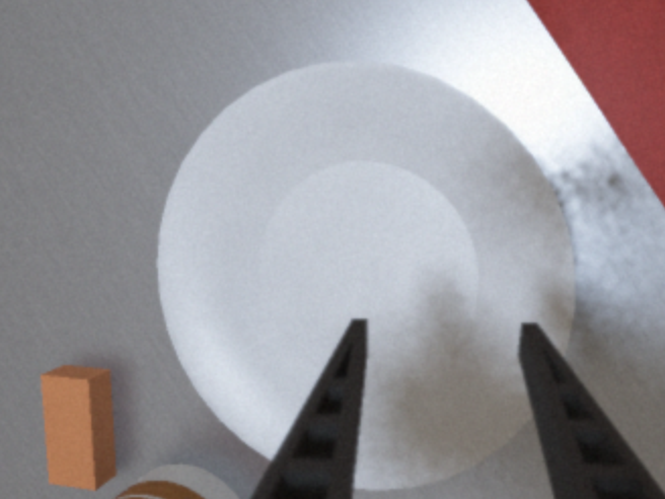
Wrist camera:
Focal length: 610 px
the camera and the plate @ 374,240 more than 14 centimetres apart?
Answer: yes
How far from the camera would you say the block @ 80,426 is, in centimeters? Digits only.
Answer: 29.5
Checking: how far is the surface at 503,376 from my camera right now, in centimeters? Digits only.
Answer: 22.3
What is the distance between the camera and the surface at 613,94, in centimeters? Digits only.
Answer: 88.6
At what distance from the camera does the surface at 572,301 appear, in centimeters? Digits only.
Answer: 20.4
